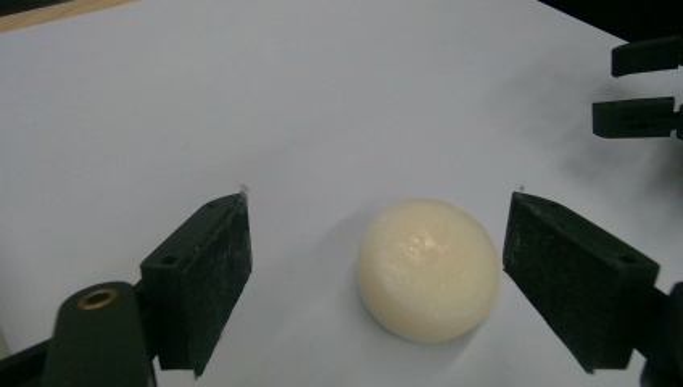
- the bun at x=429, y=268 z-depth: 15.4 centimetres.
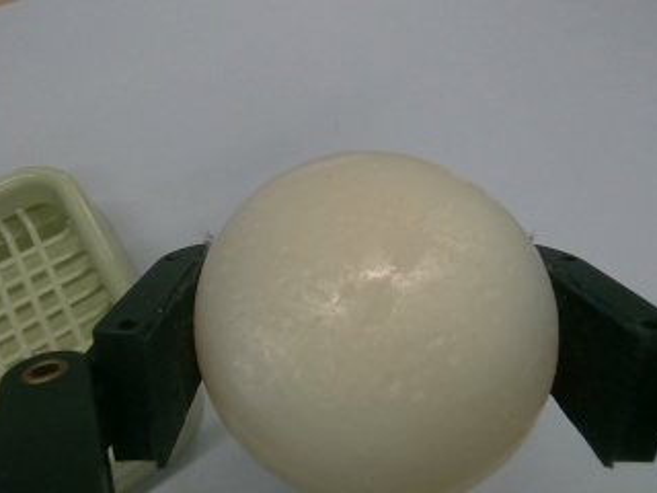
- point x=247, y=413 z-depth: 6.8 centimetres.
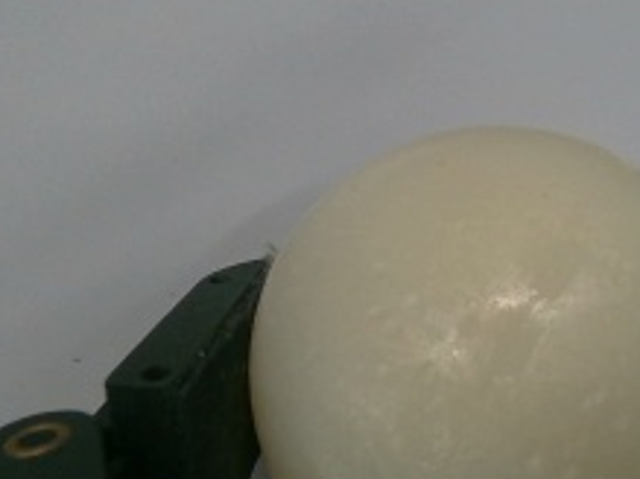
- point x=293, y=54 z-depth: 14.3 centimetres.
